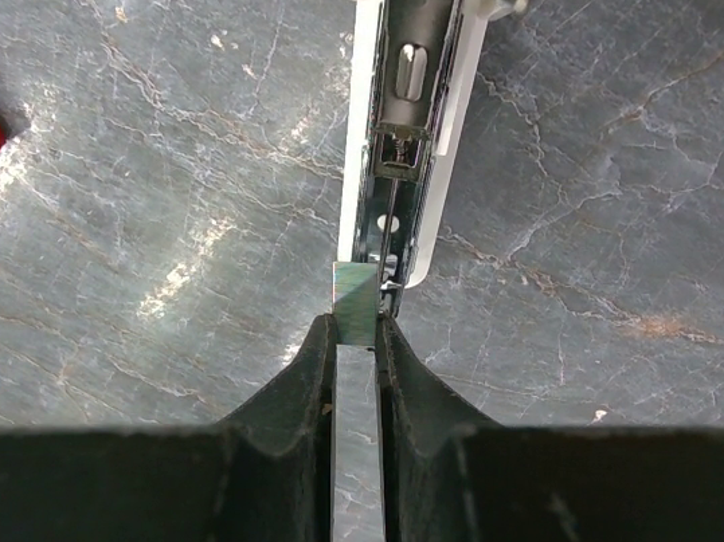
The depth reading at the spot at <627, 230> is 159 millimeters.
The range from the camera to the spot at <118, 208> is 181 millimeters.
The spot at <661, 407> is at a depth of 213 millimeters.
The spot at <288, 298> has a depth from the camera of 200 millimeters.
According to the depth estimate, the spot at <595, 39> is 124 millimeters from the camera.
